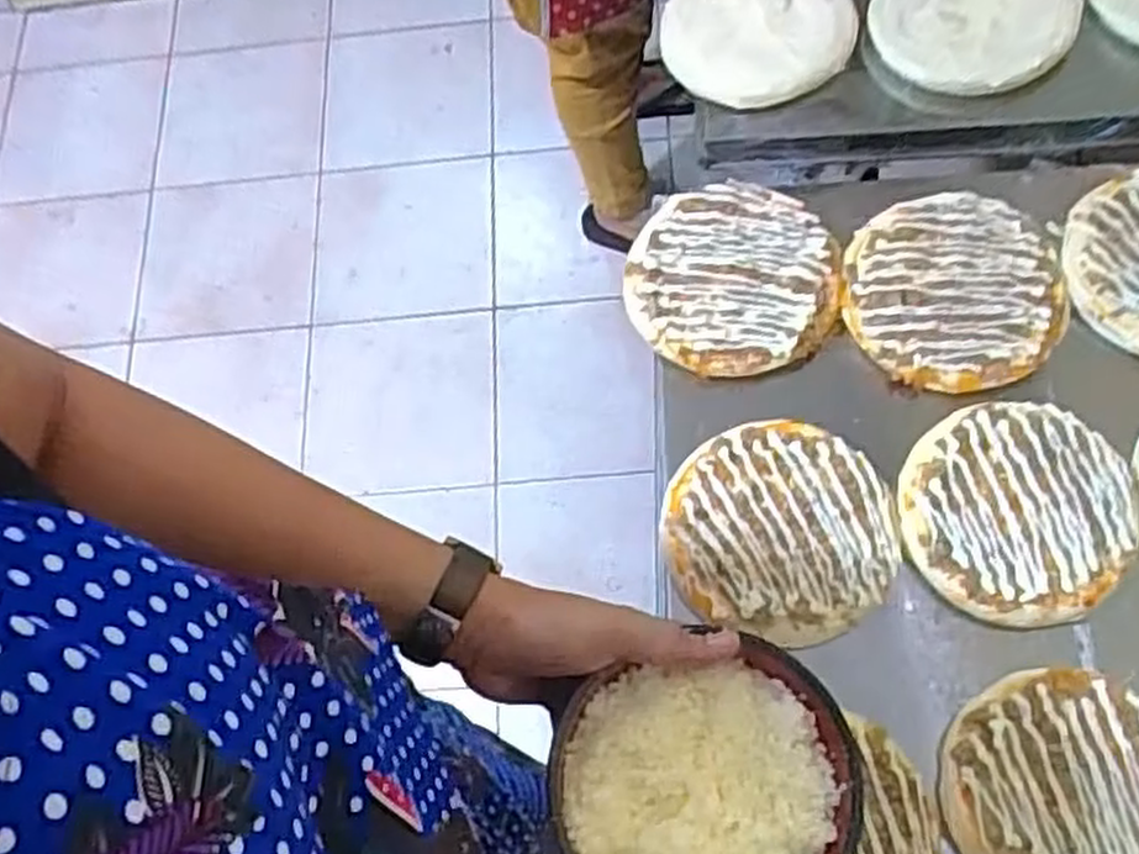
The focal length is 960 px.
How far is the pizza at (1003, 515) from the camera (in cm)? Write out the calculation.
Opposite edges: (897, 515), (1138, 515)
Actual size ~ 15.8 cm
Size in the image = 1138 - 897 = 241 px
Depth = focal length * actual size / size in the image = 960 * 15.8 / 241 = 62.9 cm
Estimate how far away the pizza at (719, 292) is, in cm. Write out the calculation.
Opposite edges: (623, 281), (841, 281)
Actual size ~ 15.8 cm
Size in the image = 841 - 623 = 218 px
Depth = focal length * actual size / size in the image = 960 * 15.8 / 218 = 69.6 cm
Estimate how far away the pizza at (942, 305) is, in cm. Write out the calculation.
Opposite edges: (841, 298), (1068, 298)
Actual size ~ 16.1 cm
Size in the image = 1068 - 841 = 227 px
Depth = focal length * actual size / size in the image = 960 * 16.1 / 227 = 68.1 cm
